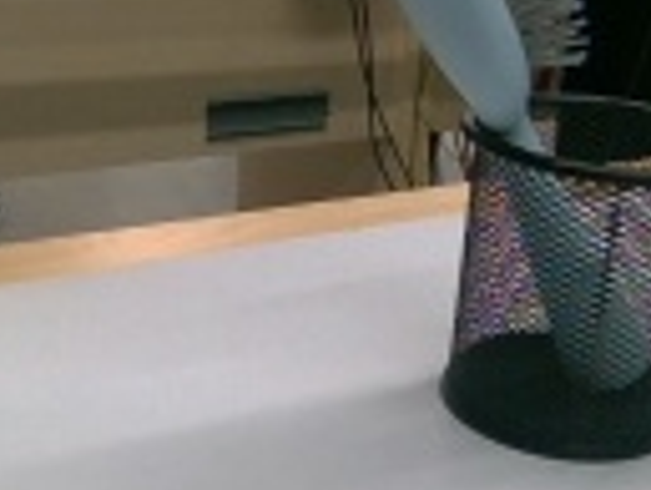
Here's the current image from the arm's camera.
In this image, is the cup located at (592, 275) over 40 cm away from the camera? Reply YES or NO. NO
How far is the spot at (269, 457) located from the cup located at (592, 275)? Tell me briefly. The distance separating the spot at (269, 457) and the cup located at (592, 275) is roughly 11.3 cm.
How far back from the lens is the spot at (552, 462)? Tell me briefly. The spot at (552, 462) lies at roughly 34.9 cm from the camera.
